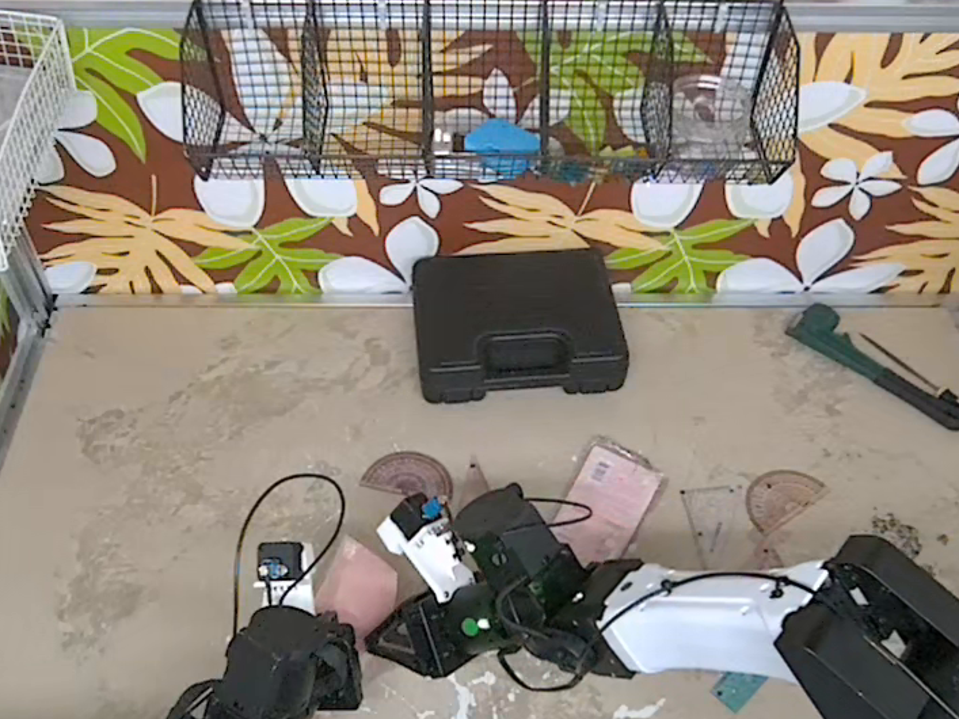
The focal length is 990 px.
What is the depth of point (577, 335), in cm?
111.4
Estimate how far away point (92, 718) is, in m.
0.903
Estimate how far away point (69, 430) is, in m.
1.113
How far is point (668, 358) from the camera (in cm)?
118.4
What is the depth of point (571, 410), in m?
1.131
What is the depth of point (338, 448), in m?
1.098
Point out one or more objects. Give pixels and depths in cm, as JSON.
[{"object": "pink protractor", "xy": [773, 497], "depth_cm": 105.3}, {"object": "green pipe wrench", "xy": [815, 324], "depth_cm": 119.5}, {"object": "black plastic tool case", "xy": [483, 319], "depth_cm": 117.1}]
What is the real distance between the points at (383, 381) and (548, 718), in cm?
43.6
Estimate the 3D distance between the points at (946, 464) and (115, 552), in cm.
89.2
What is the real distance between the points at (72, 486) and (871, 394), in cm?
89.6
